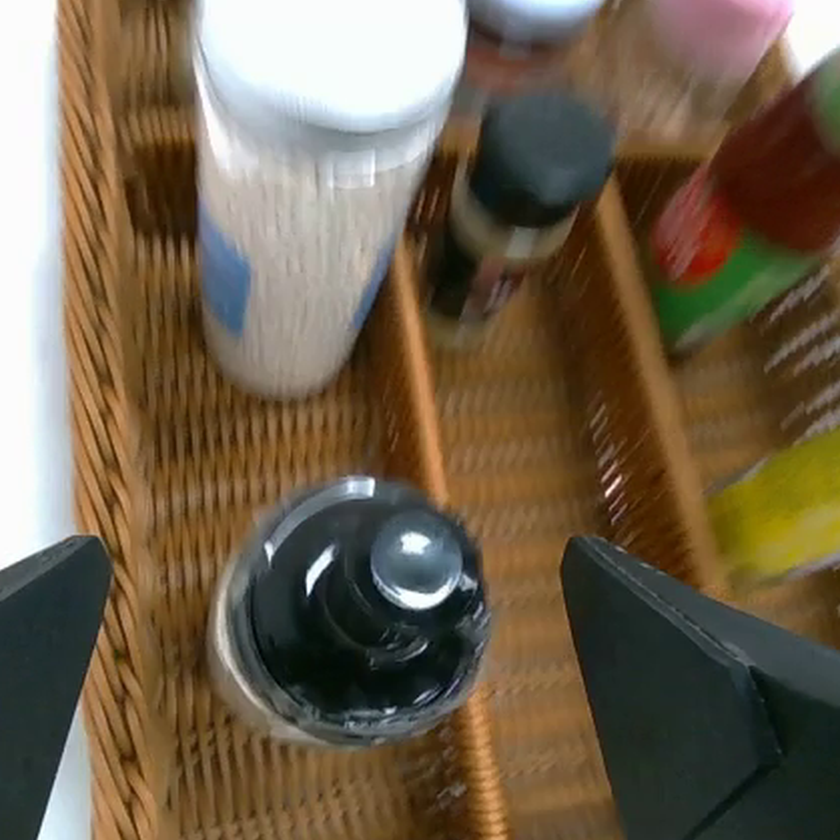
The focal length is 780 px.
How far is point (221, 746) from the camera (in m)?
0.25
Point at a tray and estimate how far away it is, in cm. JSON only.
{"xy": [564, 432], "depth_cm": 31.3}
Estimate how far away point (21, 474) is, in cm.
27.6
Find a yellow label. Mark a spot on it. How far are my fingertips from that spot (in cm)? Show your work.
Where the fingertips would meet: pixel (331, 555), depth ≈ 14.9 cm
Yellow label: pixel (818, 502), depth ≈ 23.5 cm
Forward = object depth - fingertip depth = 23.5 - 14.9 = 8.6 cm
Right of the fingertips ≈ 14.5 cm
Down from the fingertips ≈ -0.6 cm
Straight-line distance = √(forward² + right² + down²) = √(8.6² + 14.5² + (-0.6)²) = 16.9 cm
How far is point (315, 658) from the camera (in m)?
0.15
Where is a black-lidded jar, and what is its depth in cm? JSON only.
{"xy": [546, 147], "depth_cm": 21.8}
